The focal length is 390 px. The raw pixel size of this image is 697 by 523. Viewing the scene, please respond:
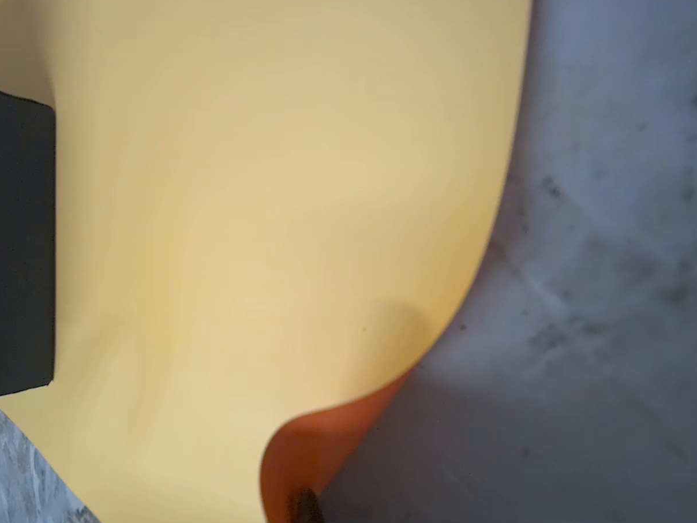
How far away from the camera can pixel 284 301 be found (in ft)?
0.284

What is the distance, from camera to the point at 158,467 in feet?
0.395

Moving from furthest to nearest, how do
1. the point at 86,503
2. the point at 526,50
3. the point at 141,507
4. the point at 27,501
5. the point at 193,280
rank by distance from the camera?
1. the point at 27,501
2. the point at 86,503
3. the point at 141,507
4. the point at 193,280
5. the point at 526,50

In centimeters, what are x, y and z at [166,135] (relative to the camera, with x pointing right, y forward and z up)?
(-5.2, 10.6, 3.3)

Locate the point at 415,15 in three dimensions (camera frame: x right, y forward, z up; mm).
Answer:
(11, 71, 38)

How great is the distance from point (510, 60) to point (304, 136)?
38 mm

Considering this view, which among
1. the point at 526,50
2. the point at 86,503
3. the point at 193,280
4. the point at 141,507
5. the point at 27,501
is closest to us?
the point at 526,50

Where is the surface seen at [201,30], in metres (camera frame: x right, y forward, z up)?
(-0.038, 0.098, 0.054)

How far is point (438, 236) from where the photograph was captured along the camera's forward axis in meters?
0.073

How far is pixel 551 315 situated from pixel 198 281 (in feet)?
0.263

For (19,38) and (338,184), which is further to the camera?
(19,38)

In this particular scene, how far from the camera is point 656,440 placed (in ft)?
0.203

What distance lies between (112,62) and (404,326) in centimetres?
12.3

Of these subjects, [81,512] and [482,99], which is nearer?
[482,99]

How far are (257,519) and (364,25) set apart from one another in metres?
0.111

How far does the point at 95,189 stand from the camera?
0.134 meters

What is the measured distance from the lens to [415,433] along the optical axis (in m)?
0.080

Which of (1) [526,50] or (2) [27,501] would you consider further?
(2) [27,501]

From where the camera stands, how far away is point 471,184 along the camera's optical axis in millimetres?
70

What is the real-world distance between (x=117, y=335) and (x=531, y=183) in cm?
13.4

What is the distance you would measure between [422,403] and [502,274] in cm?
2.8

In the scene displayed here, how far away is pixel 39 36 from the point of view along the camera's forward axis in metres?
0.153

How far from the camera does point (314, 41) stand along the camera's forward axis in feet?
0.263
